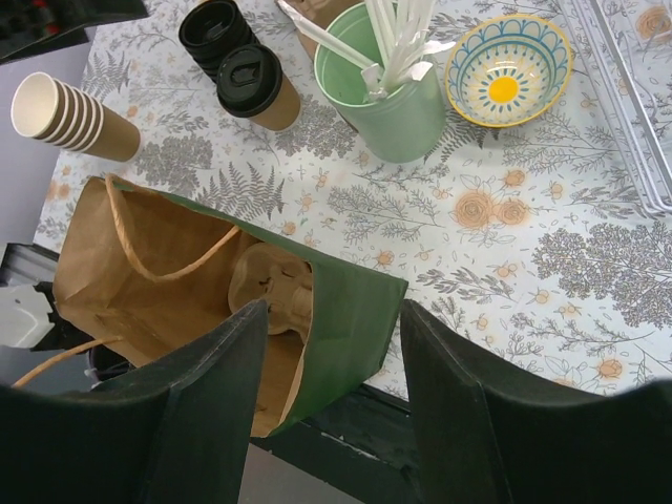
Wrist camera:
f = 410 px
Query: Please say whether the bag located at (x=124, y=284) appears left or right of the patterned bowl located at (x=509, y=67) in the photo.
[A] right [B] left
Result: [B]
Query: Compared with the patterned bowl located at (x=509, y=67), is the bag located at (x=124, y=284) down or up in the picture?
[A] up [B] down
Result: [B]
